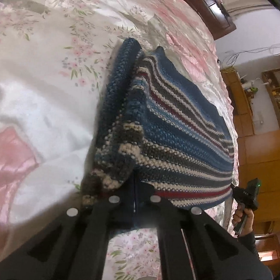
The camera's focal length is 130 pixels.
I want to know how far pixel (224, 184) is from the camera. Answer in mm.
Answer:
The camera is 281 mm from pixel (224, 184).
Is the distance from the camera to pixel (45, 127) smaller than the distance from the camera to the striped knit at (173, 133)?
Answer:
yes
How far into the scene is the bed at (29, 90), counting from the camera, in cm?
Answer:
The depth is 6.1 cm.
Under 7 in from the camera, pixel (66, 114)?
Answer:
yes
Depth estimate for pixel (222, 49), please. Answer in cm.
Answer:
The camera is 135.1 cm from pixel (222, 49).
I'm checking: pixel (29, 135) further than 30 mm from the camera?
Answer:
yes
